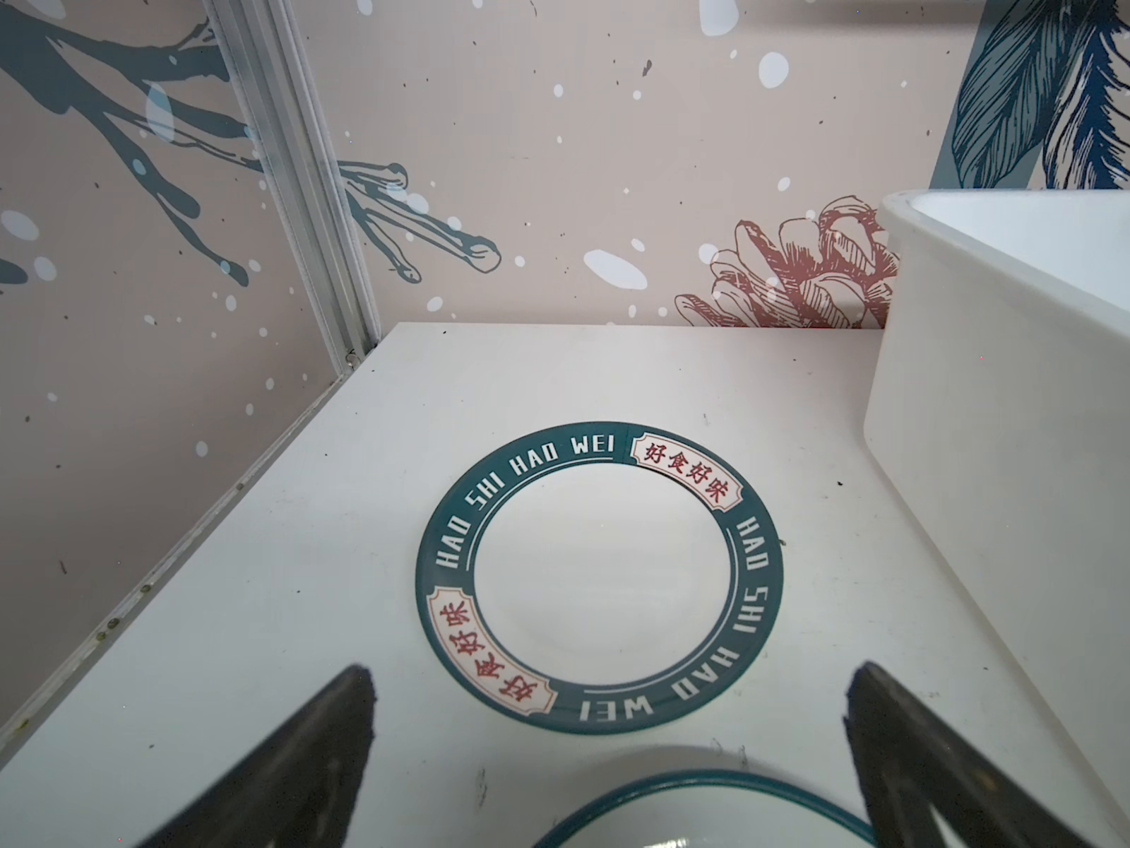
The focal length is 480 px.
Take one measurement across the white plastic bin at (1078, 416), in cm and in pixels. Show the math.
True span ≈ 27.0 cm
Opposite edges: (1076, 192), (1076, 742)
Span in pixels = 742 - 192 = 550 px
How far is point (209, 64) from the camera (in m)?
0.34
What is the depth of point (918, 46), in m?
0.37
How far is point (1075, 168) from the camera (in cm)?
41.0
